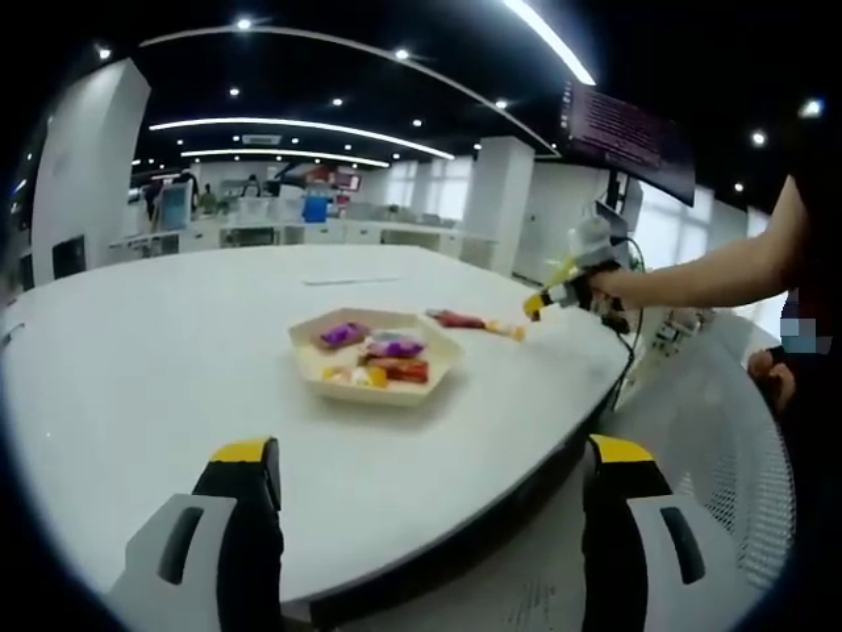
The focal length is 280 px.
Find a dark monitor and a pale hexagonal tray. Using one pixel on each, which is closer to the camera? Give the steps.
Dark monitor: at (607, 131), depth ~ 64.3 cm
Pale hexagonal tray: at (442, 352), depth ~ 36.9 cm
Depths: 36.9 < 64.3
Closer to the camera: pale hexagonal tray
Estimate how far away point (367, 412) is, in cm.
25.7
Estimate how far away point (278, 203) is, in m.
2.085
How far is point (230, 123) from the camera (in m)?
3.338
